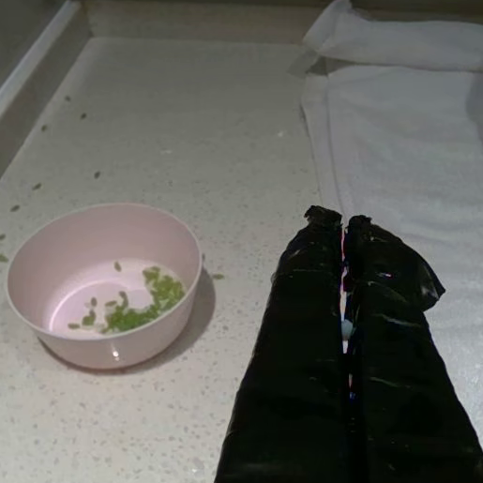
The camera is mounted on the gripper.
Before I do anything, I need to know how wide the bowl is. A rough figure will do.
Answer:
Looks like 12cm.
